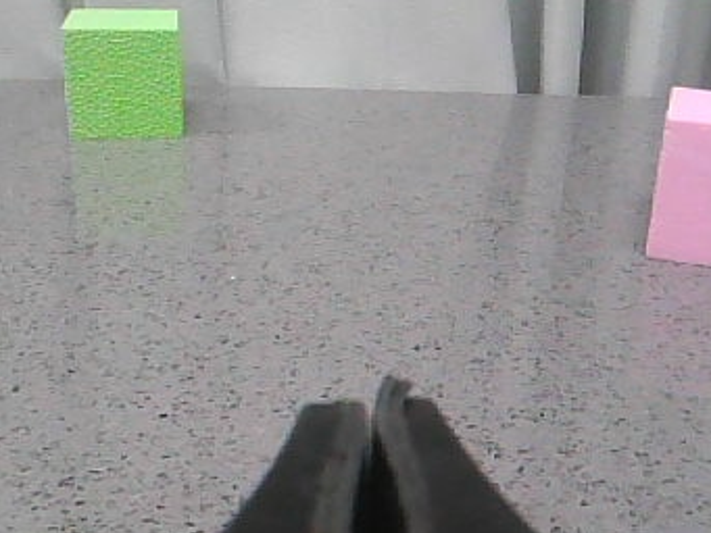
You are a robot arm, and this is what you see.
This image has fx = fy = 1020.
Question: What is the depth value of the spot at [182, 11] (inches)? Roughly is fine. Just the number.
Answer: 26

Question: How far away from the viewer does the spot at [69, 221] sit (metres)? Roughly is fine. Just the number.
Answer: 0.45

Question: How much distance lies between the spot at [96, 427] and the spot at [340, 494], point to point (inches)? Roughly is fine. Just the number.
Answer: 8

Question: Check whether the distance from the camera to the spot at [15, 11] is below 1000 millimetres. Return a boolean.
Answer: true

